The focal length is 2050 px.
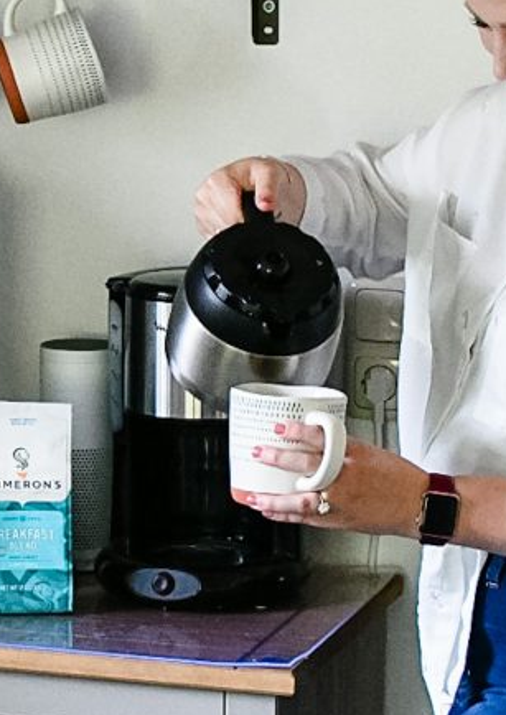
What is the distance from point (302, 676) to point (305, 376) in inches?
16.8

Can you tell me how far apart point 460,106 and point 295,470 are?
0.55 m

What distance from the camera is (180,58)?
2.47 metres

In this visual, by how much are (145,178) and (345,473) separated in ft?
2.90

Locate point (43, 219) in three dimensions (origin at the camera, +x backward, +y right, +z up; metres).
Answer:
(-2.56, -0.26, 0.17)

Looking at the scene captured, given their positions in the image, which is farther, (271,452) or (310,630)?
(310,630)

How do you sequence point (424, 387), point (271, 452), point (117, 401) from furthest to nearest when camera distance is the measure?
1. point (117, 401)
2. point (424, 387)
3. point (271, 452)

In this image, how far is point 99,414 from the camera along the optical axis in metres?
2.43

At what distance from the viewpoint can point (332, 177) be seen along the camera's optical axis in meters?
2.11

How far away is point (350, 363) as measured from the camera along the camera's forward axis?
8.05 feet

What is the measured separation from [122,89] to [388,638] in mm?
745

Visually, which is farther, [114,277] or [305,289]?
[114,277]

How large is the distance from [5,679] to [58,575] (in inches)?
5.6

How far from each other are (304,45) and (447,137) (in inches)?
16.2

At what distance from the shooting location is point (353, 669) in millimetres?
2423

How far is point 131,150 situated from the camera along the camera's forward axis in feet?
8.23

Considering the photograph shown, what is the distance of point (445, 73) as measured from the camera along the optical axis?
2.39 meters

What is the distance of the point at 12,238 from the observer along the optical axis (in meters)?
2.57

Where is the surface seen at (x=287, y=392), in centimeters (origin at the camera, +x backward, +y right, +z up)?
(-170, 3, -3)

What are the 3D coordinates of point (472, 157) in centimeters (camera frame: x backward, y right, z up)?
(-202, 22, 20)

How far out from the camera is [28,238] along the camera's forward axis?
2.56 m

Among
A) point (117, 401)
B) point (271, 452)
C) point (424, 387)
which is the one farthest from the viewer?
point (117, 401)

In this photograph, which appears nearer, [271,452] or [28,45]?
[271,452]
